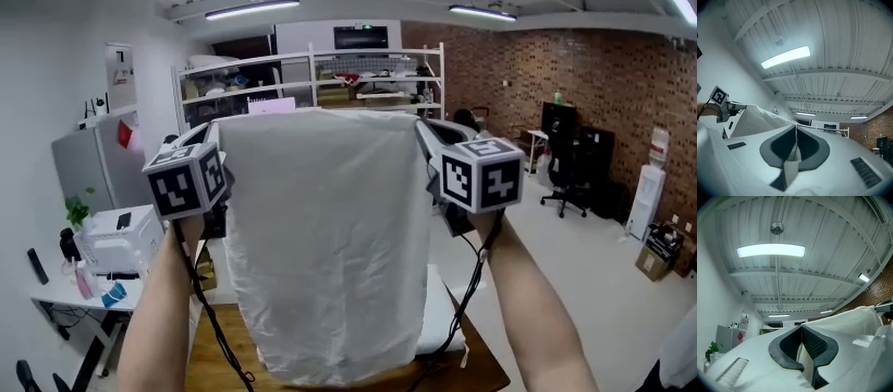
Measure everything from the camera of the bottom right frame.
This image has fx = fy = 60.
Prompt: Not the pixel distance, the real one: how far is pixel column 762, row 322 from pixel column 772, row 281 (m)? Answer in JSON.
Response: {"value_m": 3.41}

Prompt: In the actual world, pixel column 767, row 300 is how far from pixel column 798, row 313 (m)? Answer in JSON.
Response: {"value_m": 2.24}

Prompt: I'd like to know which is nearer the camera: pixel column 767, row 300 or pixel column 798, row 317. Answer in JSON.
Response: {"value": "pixel column 767, row 300"}

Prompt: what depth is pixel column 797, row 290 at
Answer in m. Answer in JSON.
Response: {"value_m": 2.16}

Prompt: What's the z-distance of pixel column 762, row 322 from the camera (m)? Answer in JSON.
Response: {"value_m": 3.58}

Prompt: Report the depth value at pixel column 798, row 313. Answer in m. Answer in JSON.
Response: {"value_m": 3.85}

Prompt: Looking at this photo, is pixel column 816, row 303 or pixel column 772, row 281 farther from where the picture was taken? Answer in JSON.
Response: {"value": "pixel column 816, row 303"}

